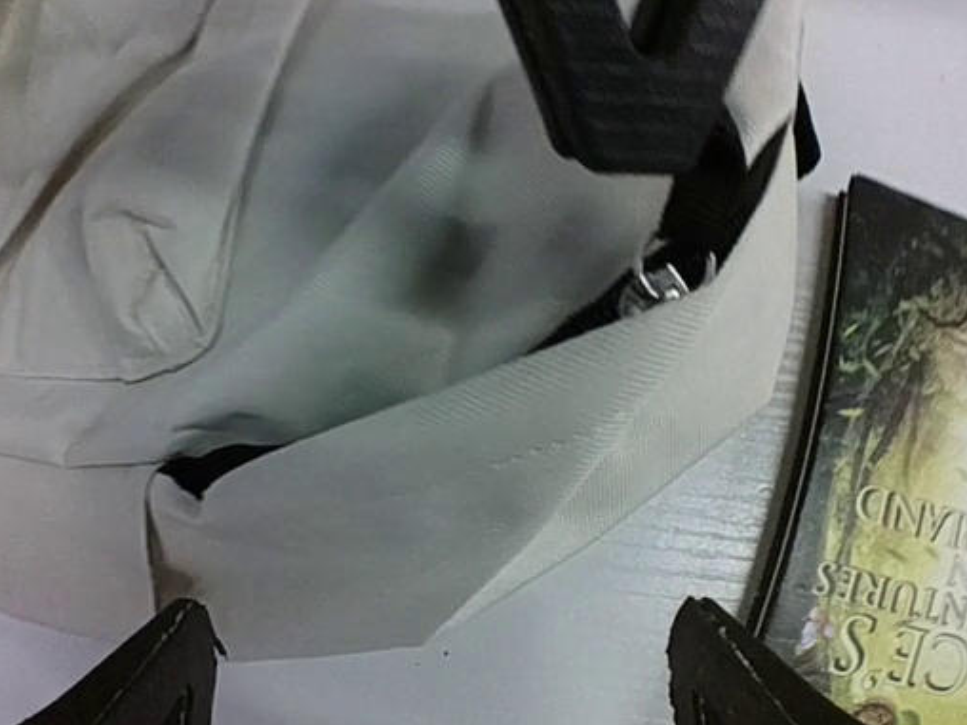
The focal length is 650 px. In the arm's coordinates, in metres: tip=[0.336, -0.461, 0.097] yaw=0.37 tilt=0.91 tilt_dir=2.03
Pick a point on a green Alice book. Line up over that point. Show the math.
Green Alice book: at (943, 489)
Going straight down, the gripper lands at: (489, 619)
Offset right in the image ≈ 0.141 m
Offset up in the image ≈ 0.021 m
Image right, in the arm's axes = (cos(yaw), sin(yaw)) = (cos(0.37), sin(0.37)) = (0.932, 0.362)
Image up, in the arm's axes = (-sin(yaw), cos(yaw)) = (-0.362, 0.932)
Move = offset right × image right + offset up × image up = 0.141 × (0.932, 0.362) + 0.021 × (-0.362, 0.932) = (0.124, 0.071) m
Goal = tip + move = (0.336, -0.461) + (0.124, 0.071) = (0.460, -0.390) m
Length of the move = √(0.124² + 0.071²) = 0.143 m
Already lined up (within 0.02 m)? 0.143 ≥ 0.02, so no
